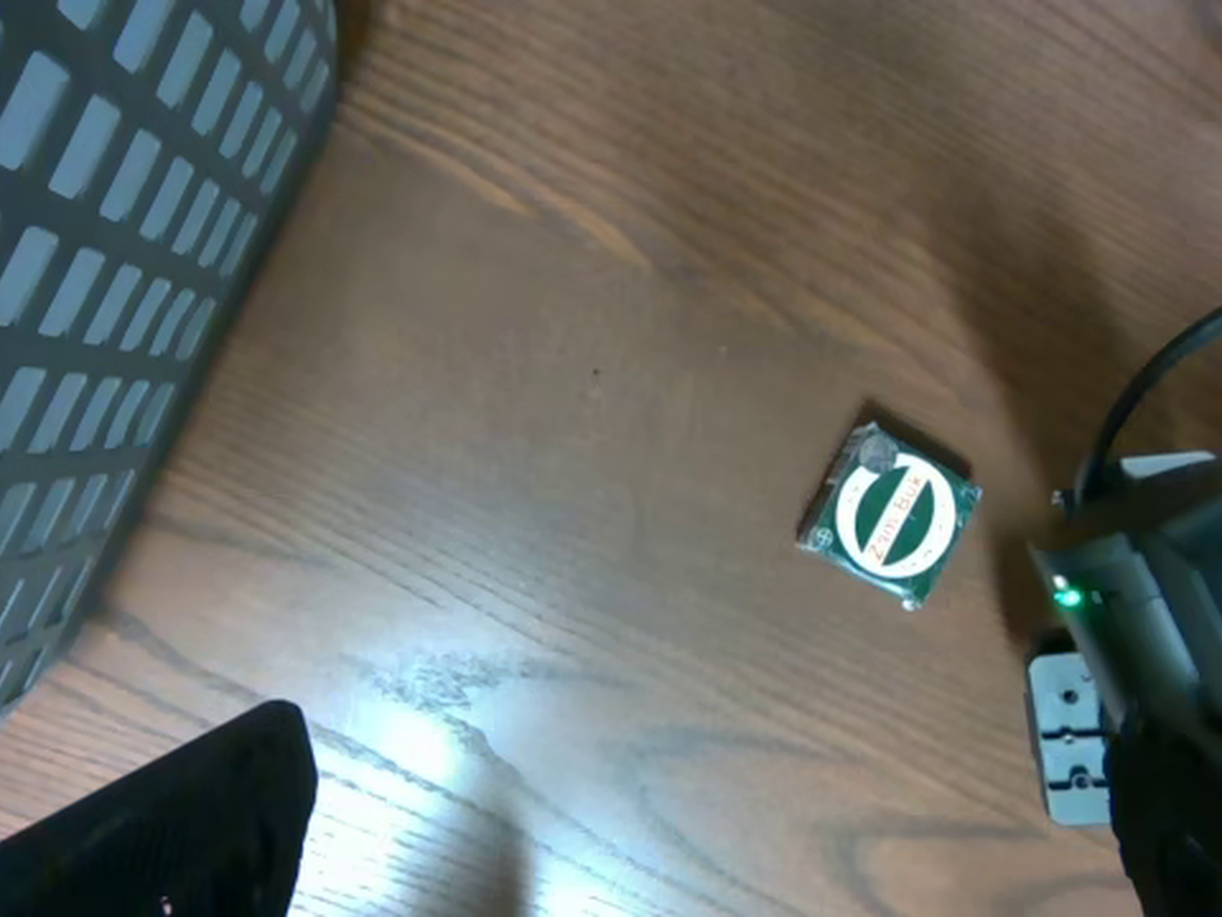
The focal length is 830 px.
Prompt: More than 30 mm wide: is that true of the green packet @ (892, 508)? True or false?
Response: True

